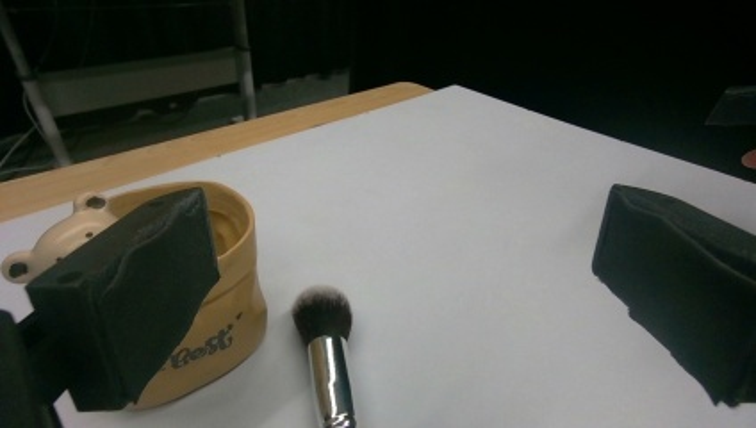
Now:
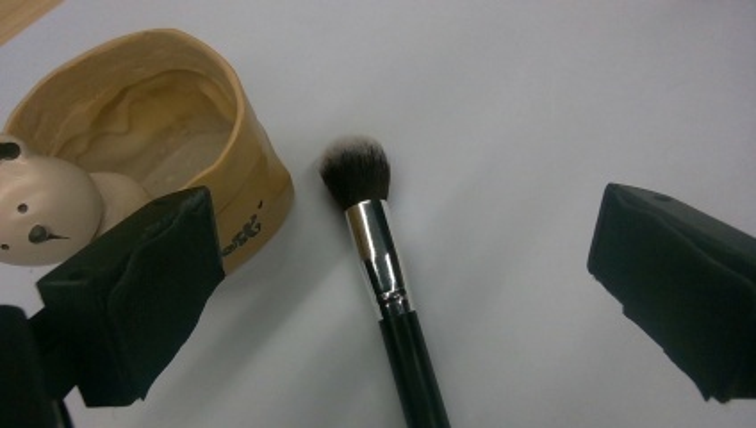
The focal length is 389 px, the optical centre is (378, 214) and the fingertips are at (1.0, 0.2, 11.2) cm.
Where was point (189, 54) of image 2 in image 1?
[221, 199]
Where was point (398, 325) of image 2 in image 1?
out of view
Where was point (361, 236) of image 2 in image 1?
[319, 365]
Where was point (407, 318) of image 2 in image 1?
out of view
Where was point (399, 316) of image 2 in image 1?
out of view
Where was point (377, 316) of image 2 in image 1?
out of view
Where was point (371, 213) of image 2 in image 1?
[332, 347]
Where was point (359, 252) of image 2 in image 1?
[315, 382]
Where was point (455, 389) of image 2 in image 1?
out of view
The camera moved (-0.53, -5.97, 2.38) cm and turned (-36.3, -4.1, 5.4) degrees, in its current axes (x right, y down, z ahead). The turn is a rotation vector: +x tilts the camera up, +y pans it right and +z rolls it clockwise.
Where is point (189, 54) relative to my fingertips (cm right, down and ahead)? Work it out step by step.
In image 1: (221, 199)
Lens distortion: small
Corrected for the turn = (221, 199) rotated by (36.3, 4.1, -5.4) degrees = (204, -70)
Parallax in y = -70 - 54 = -124 px
Pixels from centre = -70 - 214 = -284 px
Depth = (focal length · move down - pixels from centre · move ahead) / parallax = (389 · (-5.97) - (-284) · 2.38) / (-124) = (-2322.33 - (-675.92)) / (-124) = -1646.41 / (-124) = 13.3 cm
Right of the camera = (x - centre x) · depth / focal length = (189 - 378) · 13.3 / 389 = -6.5 cm
Down from the camera = (y - centre y) · depth / focal length = (54 - 214) · 13.3 / 389 = -5.5 cm
Offset = (right, down, depth) - fingertips = (-6.5, -5.5, 13.3) - (1.0, 0.2, 11.2) = (-7.5, -5.7, 2.1) cm
If I closed now, would that point be between the fingertips? no
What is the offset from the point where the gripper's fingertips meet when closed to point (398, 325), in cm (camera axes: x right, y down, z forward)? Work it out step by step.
In image 1: out of view, so can't triangulate
Depth ≈ 16.0 cm
Right of the camera = (x - centre x) · depth / focal length = (398 - 378) · 16.0 / 389 = 0.8 cm
Down from the camera = (y - centre y) · depth / focal length = (325 - 214) · 16.0 / 389 = 4.6 cm
Offset = (right, down, depth) - fingertips = (0.8, 4.6, 16.0) - (1.0, 0.2, 11.2) = (-0.2, 4.4, 4.8) cm
If I closed now, would that point be between the fingertips? no
